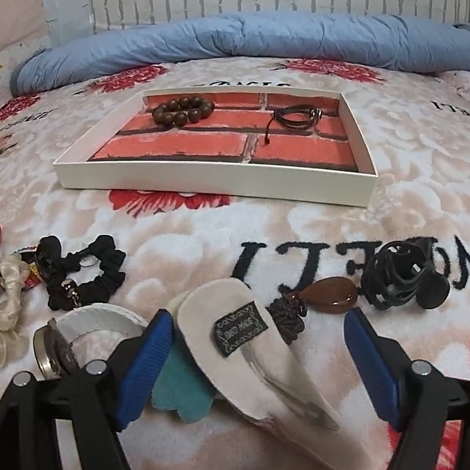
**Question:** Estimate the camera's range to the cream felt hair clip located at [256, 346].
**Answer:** 12.4 centimetres, roughly.

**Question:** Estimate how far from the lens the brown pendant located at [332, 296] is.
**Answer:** Depth: 16.8 centimetres.

